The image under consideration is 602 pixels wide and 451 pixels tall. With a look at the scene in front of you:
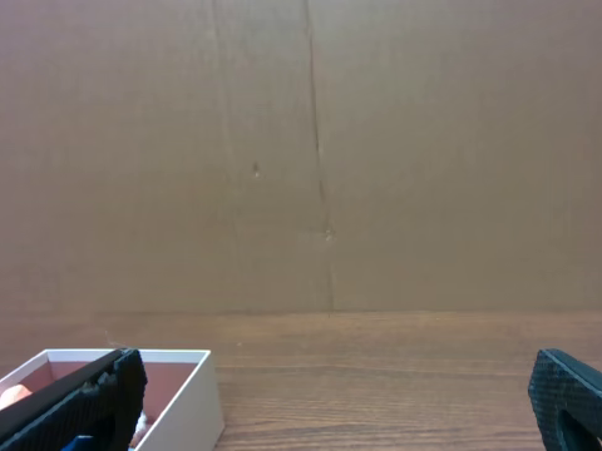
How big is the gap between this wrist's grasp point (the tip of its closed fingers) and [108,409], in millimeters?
47

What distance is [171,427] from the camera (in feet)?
1.099

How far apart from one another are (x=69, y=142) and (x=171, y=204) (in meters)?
0.197

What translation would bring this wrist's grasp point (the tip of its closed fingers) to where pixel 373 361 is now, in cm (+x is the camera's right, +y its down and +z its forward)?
(8.7, 14.1, 42.5)

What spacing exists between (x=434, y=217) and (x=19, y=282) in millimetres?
759

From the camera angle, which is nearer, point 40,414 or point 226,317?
point 40,414

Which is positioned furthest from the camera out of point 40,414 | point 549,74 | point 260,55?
point 260,55

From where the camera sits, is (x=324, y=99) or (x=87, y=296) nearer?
(x=324, y=99)

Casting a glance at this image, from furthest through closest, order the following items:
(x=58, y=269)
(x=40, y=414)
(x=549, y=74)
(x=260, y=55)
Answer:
(x=58, y=269)
(x=260, y=55)
(x=549, y=74)
(x=40, y=414)

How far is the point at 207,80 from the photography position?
24.15 inches

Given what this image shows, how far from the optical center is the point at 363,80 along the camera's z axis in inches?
22.18

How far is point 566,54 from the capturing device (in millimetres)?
497

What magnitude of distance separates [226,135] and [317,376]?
37.2 centimetres

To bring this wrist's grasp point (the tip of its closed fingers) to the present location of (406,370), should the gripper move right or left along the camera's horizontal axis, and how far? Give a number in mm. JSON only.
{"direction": "right", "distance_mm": 124}

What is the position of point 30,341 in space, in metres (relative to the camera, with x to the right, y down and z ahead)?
(-0.438, 0.189, 0.695)

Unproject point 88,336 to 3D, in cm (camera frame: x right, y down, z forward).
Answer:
(-34.2, 18.0, 68.4)

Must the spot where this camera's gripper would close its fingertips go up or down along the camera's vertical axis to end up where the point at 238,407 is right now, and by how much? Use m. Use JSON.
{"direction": "down", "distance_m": 0.171}

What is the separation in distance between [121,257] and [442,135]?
0.568 meters

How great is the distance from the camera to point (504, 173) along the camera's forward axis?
0.551 metres

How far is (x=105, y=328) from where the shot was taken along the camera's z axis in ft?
2.324

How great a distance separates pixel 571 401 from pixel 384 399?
40.7cm

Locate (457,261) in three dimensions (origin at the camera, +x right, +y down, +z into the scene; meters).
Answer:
(0.237, 0.054, 0.599)

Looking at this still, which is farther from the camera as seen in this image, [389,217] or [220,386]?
[389,217]

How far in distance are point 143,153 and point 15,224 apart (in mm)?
297

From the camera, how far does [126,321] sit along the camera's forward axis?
727 millimetres

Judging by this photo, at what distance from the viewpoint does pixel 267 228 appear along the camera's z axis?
2.150ft

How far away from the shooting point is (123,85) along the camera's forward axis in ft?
2.116
